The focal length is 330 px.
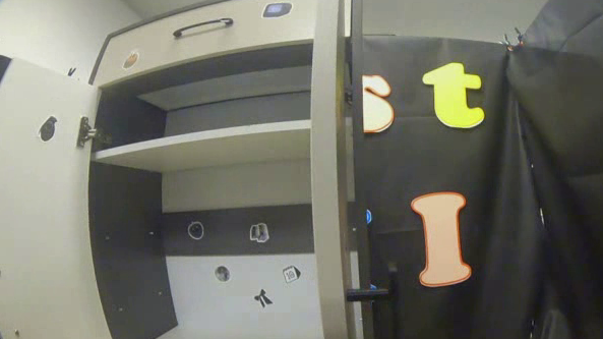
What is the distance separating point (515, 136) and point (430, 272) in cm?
56.8

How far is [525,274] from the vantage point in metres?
0.752

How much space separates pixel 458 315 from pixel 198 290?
73.1cm

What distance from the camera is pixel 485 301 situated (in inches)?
31.08

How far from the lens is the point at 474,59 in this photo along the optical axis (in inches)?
39.06

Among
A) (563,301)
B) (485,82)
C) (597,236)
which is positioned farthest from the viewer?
(485,82)

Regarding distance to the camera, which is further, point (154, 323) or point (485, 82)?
point (485, 82)

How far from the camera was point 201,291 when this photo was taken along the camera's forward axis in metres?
0.665

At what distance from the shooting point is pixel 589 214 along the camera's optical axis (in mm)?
500

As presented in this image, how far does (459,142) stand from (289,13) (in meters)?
0.697

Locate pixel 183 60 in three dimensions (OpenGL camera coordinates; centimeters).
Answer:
(-20.3, 20.8, -49.2)

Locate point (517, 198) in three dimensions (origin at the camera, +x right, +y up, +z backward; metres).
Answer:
(0.645, -0.076, -0.826)

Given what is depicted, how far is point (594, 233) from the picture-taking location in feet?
1.566

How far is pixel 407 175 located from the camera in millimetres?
900

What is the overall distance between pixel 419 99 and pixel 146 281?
0.940m

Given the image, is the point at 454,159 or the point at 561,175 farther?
the point at 454,159

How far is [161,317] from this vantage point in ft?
2.075

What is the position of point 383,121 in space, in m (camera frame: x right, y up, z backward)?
(0.239, 0.168, -0.954)

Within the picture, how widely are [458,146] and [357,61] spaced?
619 millimetres

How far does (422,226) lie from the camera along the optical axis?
33.72 inches

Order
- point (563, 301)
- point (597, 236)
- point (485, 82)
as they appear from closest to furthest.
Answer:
point (597, 236), point (563, 301), point (485, 82)

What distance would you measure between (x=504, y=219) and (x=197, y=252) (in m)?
0.858
